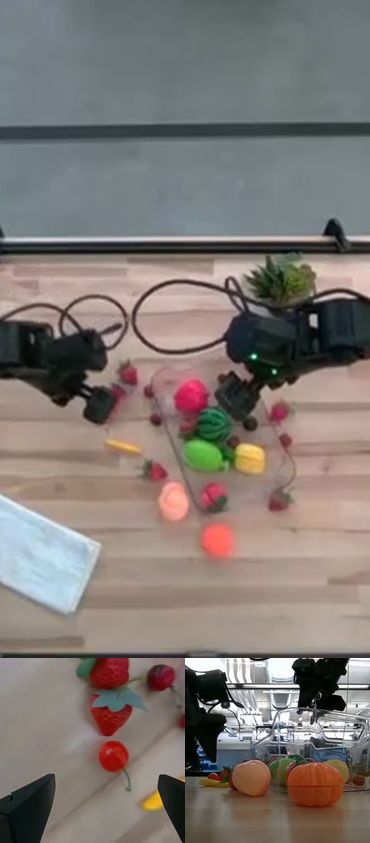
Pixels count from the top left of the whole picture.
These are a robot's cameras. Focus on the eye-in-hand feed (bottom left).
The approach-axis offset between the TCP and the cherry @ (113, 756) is 2.8 cm.
